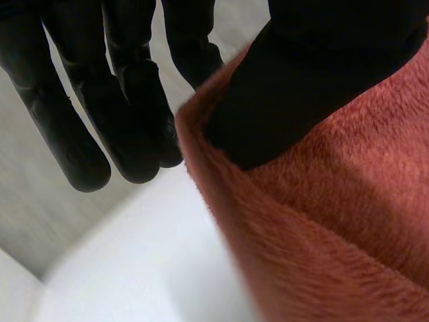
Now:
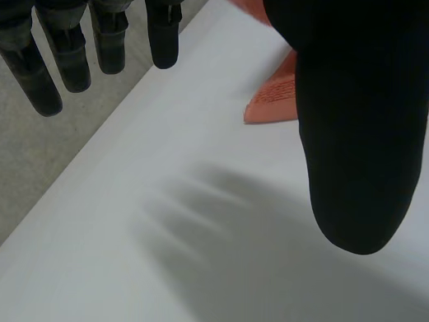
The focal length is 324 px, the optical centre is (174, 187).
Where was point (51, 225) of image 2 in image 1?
[132, 238]
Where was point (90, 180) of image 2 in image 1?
[178, 201]
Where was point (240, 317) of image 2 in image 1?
out of view
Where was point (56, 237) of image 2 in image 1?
[137, 253]
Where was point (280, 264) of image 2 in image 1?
out of view
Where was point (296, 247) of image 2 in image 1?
out of view
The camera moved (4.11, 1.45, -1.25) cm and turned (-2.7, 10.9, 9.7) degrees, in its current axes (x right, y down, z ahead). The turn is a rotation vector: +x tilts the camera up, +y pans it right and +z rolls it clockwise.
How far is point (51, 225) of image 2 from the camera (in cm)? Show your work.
Same point in image 1: (132, 238)
Lens distortion: small
Corrected for the turn = (132, 238) rotated by (2.7, -10.9, -9.7) degrees = (76, 236)
Parallax in x = 76 - 51 = 25 px
Pixels from centre = 76 - 174 = -98 px
Depth = (focal length · move right - pixels from centre · move ahead) / parallax = (324 · 4.11 - (-98) · (-1.25)) / 25 = (1331.64 - 122.5) / 25 = 1209.14 / 25 = 48.4 cm
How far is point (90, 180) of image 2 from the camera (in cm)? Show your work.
Same point in image 1: (178, 201)
Lens distortion: small
Corrected for the turn = (178, 201) rotated by (2.7, -10.9, -9.7) degrees = (117, 190)
Parallax in x = 117 - 90 = 27 px
Pixels from centre = 117 - 174 = -57 px
Depth = (focal length · move right - pixels from centre · move ahead) / parallax = (324 · 4.11 - (-57) · (-1.25)) / 27 = (1331.64 - 71.25) / 27 = 1260.39 / 27 = 46.7 cm
